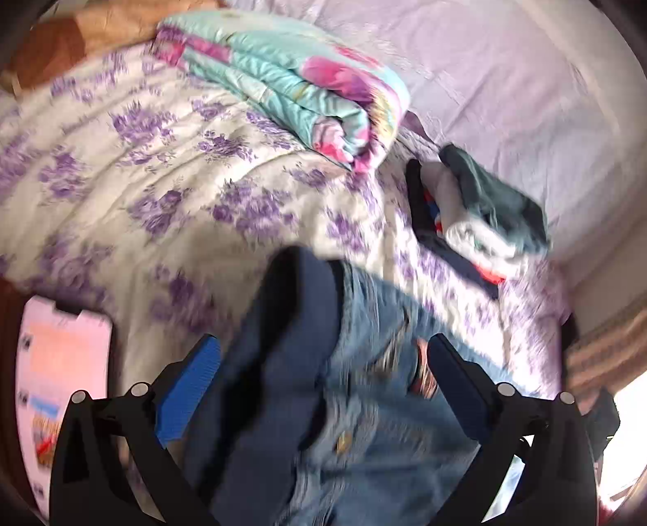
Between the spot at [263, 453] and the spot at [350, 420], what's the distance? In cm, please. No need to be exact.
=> approx. 5 cm
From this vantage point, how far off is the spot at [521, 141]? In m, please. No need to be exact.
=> approx. 0.48 m
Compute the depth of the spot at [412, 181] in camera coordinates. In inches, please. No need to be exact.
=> approx. 18 in
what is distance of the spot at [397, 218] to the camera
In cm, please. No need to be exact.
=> approx. 34 cm
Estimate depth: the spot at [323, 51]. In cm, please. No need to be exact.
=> approx. 27 cm
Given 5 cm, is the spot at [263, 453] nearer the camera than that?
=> nope
